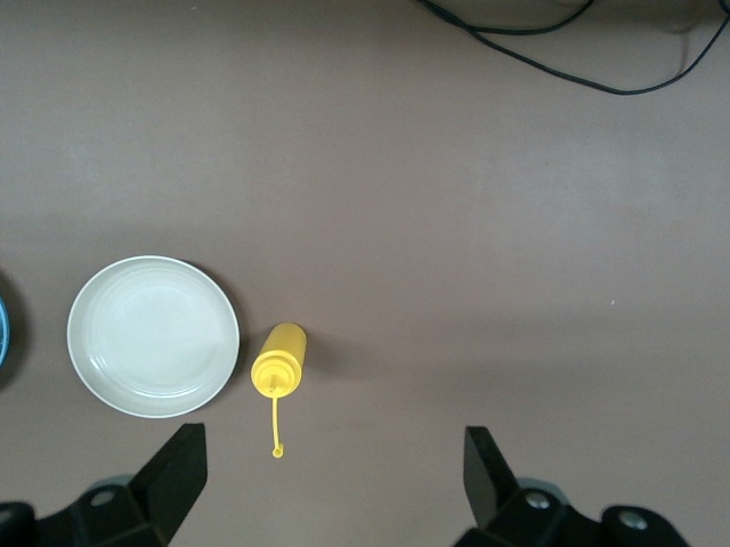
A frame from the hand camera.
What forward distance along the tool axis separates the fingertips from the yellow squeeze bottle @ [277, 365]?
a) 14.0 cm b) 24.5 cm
b
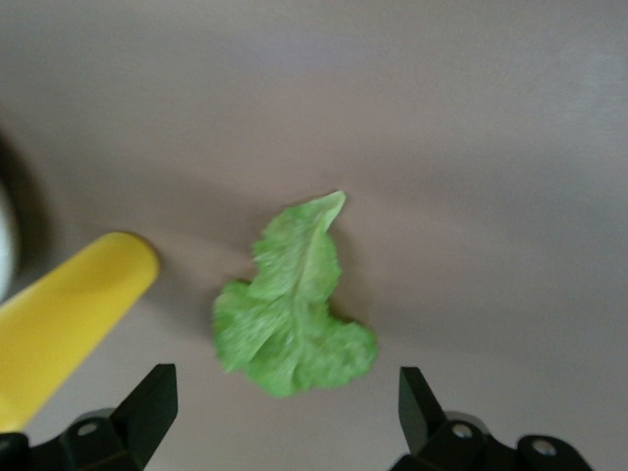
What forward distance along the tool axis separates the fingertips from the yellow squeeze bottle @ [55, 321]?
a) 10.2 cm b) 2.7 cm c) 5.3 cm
b
